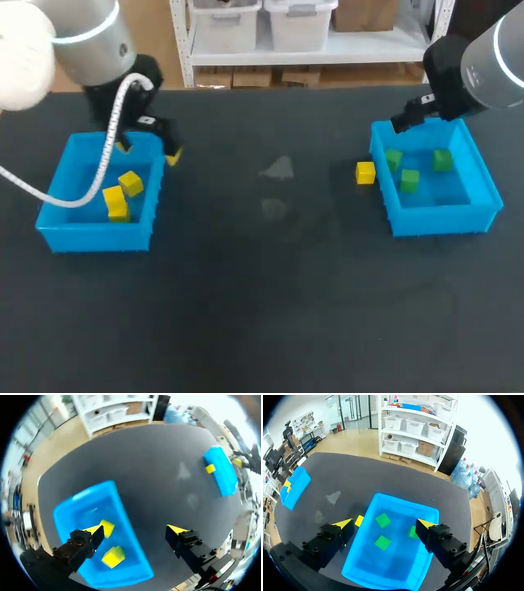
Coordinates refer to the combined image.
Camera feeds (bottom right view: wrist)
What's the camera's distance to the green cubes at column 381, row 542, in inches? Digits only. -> 7.0
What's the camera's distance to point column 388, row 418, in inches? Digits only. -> 38.2
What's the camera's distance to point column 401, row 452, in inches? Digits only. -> 55.4
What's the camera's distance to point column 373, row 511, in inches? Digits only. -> 8.3
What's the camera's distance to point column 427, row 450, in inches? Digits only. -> 50.0
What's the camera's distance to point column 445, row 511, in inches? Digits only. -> 10.1
